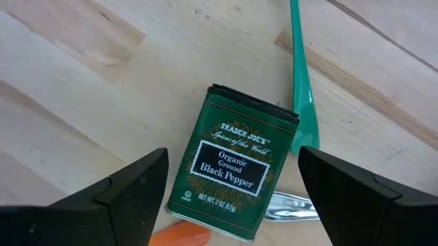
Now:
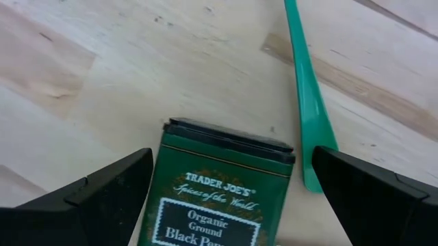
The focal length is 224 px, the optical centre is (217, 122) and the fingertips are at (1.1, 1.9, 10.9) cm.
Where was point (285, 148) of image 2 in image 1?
[293, 113]
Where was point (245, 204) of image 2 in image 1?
[261, 150]
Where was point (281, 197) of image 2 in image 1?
[287, 146]
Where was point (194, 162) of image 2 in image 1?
[228, 116]
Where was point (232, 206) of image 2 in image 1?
[252, 150]
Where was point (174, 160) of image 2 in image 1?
[214, 114]
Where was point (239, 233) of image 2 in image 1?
[254, 171]
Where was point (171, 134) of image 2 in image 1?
[214, 94]
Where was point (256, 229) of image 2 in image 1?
[266, 168]
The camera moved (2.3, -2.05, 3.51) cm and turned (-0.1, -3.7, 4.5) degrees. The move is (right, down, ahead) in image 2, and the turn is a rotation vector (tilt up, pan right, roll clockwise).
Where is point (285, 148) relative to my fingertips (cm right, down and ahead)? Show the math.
Match in image 1: (293, 113)
Lens distortion: small
Without the rotation = (293, 113) rotated by (0.1, 3.7, -4.5) degrees = (309, 106)
Parallax in y = 106 - 148 = -42 px
Pixels from centre = 106 - 122 = -16 px
Depth = (focal length * move down - pixels from centre * move ahead) / parallax = (224 * (-2.05) - (-16) * 3.51) / (-42) = (-459.2 - (-56.16)) / (-42) = -403.04 / (-42) = 9.6 cm
Right of the camera = (x - centre x) * depth / focal length = (285 - 217) * 9.6 / 224 = 2.9 cm
Down from the camera = (y - centre y) * depth / focal length = (148 - 122) * 9.6 / 224 = 1.1 cm
Offset = (right, down, depth) - fingertips = (2.9, 1.1, 9.6) - (1.1, 1.9, 10.9) = (1.8, -0.8, -1.3) cm
If I closed now, would that point be between the fingertips? maybe
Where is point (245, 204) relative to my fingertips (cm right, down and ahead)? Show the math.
Match in image 1: (261, 150)
Lens distortion: small
Without the rotation = (261, 150) rotated by (0.1, 3.7, -4.5) degrees = (278, 146)
Parallax in y = 146 - 204 = -58 px
Pixels from centre = 146 - 122 = 24 px
Depth = (focal length * move down - pixels from centre * move ahead) / parallax = (224 * (-2.05) - 24 * 3.51) / (-58) = (-459.2 - 84.24) / (-58) = -543.44 / (-58) = 9.4 cm
Right of the camera = (x - centre x) * depth / focal length = (245 - 217) * 9.4 / 224 = 1.2 cm
Down from the camera = (y - centre y) * depth / focal length = (204 - 122) * 9.4 / 224 = 3.4 cm
Offset = (right, down, depth) - fingertips = (1.2, 3.4, 9.4) - (1.1, 1.9, 10.9) = (0.1, 1.5, -1.5) cm
If I closed now, would that point be between the fingertips? yes
